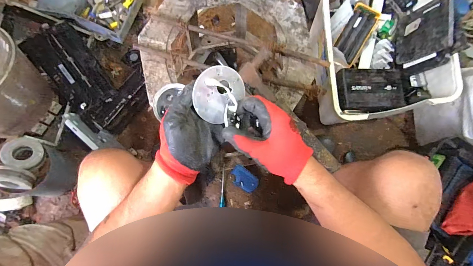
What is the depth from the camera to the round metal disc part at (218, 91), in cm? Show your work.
Edge pixels: (218, 65), (218, 124)
Actual size across the view ≈ 9.0 cm
Size in pixels = 124 - 65 = 59 px
Focal length ≈ 240 px
Depth = focal length · actual size / size in pixels = 240 · 9.0 / 59 = 36.6 cm
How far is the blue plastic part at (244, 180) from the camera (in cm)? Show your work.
Edge pixels: (232, 169), (256, 189)
Actual size across the view ≈ 11.3 cm
Size in pixels = √((256 - 232)² + (189 - 169)²) = 31 px
Depth = focal length · actual size / size in pixels = 240 · 11.3 / 31 = 87.5 cm
